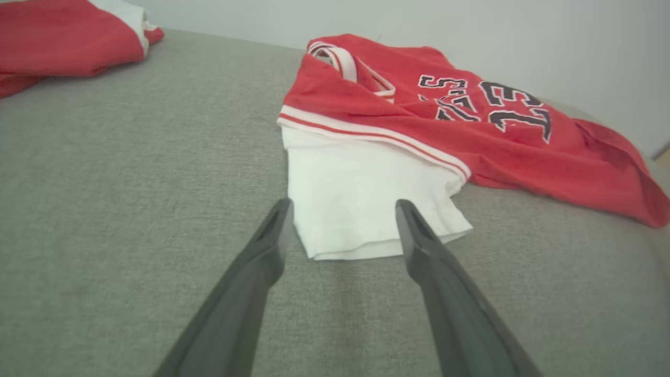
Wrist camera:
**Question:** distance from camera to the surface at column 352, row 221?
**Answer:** It's about 16.4cm away.

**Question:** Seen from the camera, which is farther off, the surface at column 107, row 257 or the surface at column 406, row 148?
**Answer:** I'd go with the surface at column 406, row 148.

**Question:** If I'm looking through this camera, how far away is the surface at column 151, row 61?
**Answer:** Looks like 25.2cm.

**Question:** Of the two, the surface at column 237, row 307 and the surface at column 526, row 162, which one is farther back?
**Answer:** The surface at column 526, row 162 is further.

